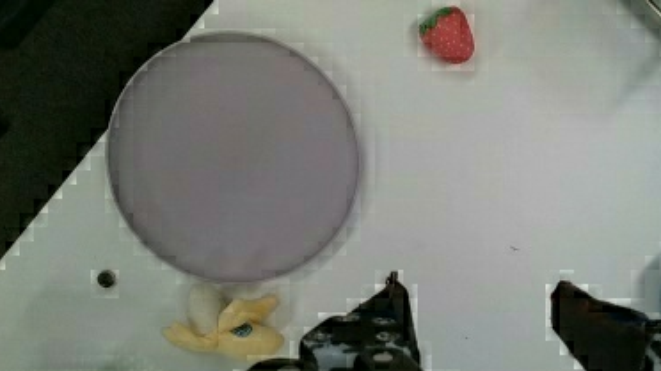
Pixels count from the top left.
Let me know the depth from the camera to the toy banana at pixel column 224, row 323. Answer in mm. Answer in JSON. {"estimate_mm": 495}
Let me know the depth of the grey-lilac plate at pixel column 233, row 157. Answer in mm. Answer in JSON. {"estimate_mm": 490}
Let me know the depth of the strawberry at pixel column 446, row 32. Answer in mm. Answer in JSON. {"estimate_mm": 496}
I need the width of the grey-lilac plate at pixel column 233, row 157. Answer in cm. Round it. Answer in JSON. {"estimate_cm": 22}
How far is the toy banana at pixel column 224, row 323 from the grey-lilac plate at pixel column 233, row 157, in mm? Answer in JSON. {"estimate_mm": 151}
